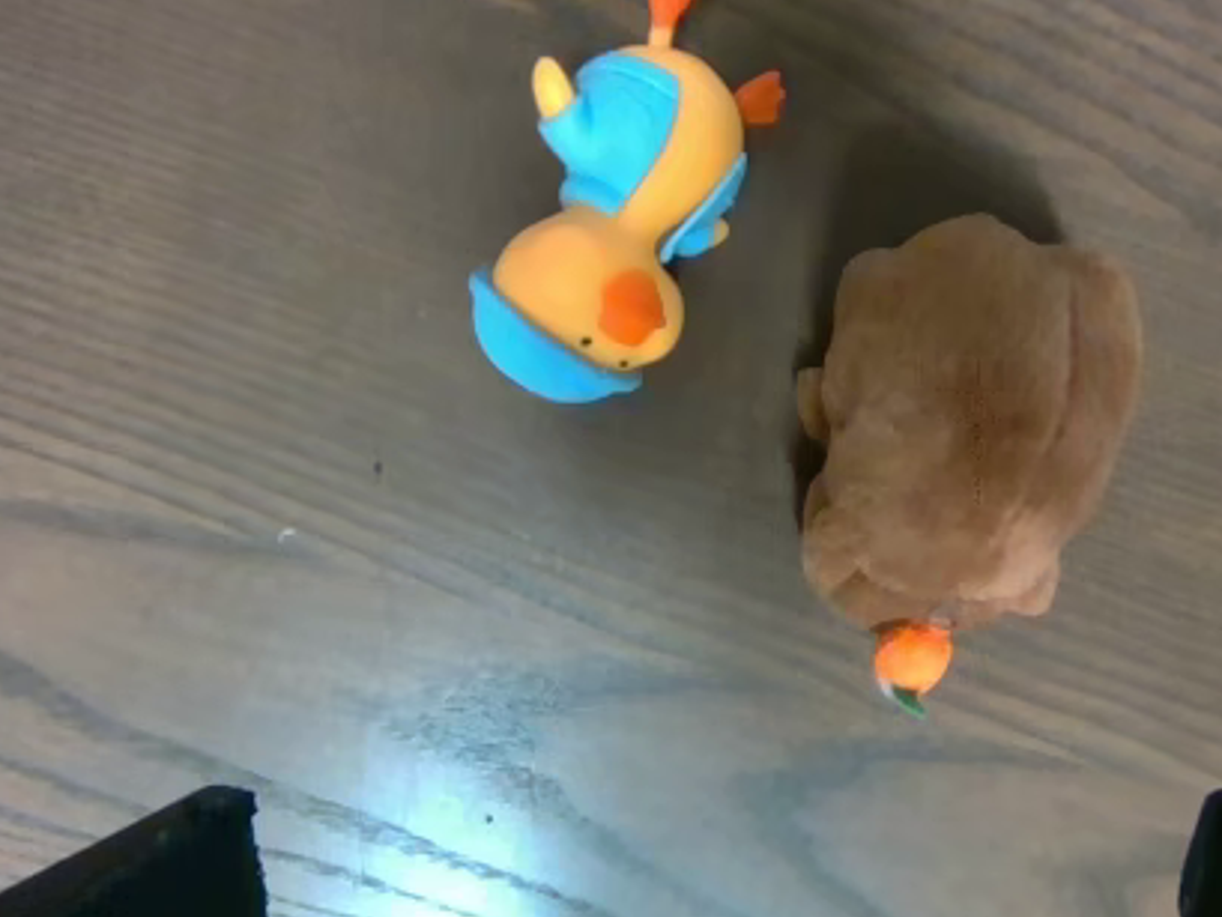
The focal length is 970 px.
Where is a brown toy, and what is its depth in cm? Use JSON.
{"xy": [963, 398], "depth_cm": 22.6}
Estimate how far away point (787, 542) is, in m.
0.304
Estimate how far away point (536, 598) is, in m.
0.295
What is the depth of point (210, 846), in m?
0.087
